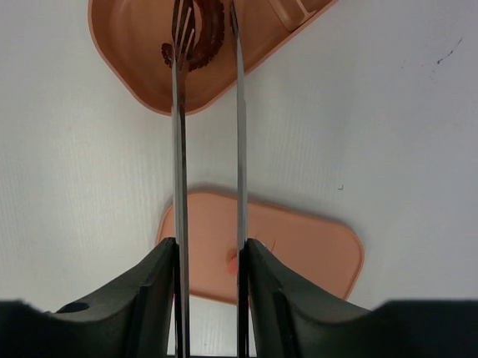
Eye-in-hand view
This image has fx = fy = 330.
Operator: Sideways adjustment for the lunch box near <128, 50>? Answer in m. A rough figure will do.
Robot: left by 0.06 metres
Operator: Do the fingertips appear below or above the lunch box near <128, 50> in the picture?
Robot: below
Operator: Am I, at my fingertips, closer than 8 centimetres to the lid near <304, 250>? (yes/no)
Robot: no
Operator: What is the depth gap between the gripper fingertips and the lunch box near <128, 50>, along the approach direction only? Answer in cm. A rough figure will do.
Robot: 16 centimetres
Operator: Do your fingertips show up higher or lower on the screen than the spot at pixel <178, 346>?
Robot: higher
